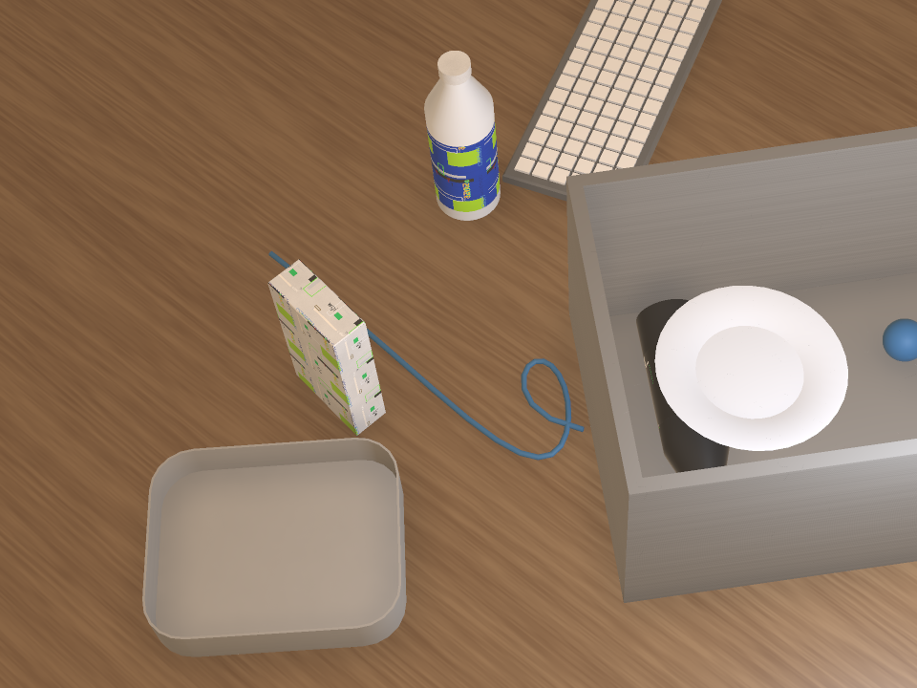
Of the plate near (751,368) and the keyboard near (610,91), the shallower in depth is the plate.
In this photo, of the point at (761,387) and the point at (312,54), the more distant one is the point at (312,54).
The image puts the bottle near (462,140) at a depth of 5.0 feet.
The range from the camera to the point at (511,136) is 5.5 feet.
Measured point to point, the point at (645,283) and the keyboard near (610,91) are 0.9 feet apart.
The distance from the plate near (751,368) to the bottle near (462,140) is 1.1 feet.
The distance of the point at (761,387) from the point at (511,136) is about 1.3 feet.
